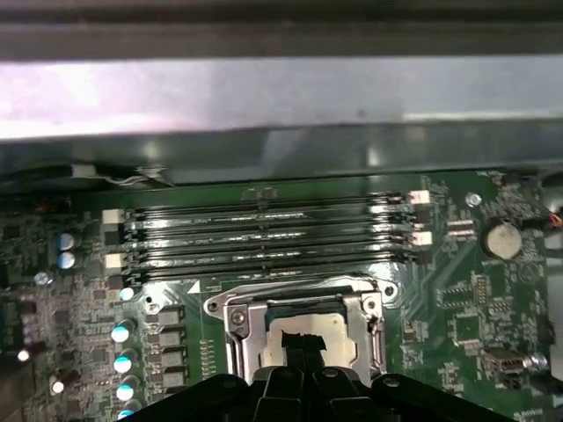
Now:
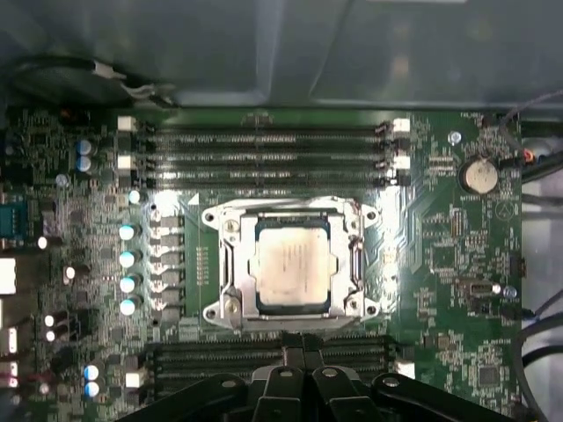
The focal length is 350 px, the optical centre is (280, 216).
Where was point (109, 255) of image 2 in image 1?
[102, 357]
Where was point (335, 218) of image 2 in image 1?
[351, 299]
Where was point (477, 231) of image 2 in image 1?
[501, 297]
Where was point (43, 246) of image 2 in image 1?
[25, 358]
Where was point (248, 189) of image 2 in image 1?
[254, 272]
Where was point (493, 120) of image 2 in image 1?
[514, 179]
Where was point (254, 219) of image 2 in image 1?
[263, 307]
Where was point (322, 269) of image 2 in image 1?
[340, 356]
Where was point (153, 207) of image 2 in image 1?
[148, 299]
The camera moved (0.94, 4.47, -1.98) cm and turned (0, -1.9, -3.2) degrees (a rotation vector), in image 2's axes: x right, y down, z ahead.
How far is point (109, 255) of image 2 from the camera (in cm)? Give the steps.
Match in image 1: (102, 357)
Lens distortion: small
Without the rotation = (102, 357) rotated by (0, 1.9, 3.2) degrees = (109, 345)
Parallax in y = 345 - 255 = 90 px
Pixels from centre = 345 - 216 = 129 px
Depth = (focal length · move down - pixels from centre · move ahead) / parallax = (350 · 4.47 - 129 · (-1.98)) / 90 = (1564.5 - (-255.42)) / 90 = 1819.92 / 90 = 20.2 cm
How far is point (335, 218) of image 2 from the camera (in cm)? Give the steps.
Match in image 1: (351, 299)
Lens distortion: small
Without the rotation = (351, 299) rotated by (0, 1.9, 3.2) degrees = (358, 304)
Parallax in y = 304 - 218 = 86 px
Pixels from centre = 304 - 216 = 88 px
Depth = (focal length · move down - pixels from centre · move ahead) / parallax = (350 · 4.47 - 88 · (-1.98)) / 86 = (1564.5 - (-174.24)) / 86 = 1738.74 / 86 = 20.2 cm
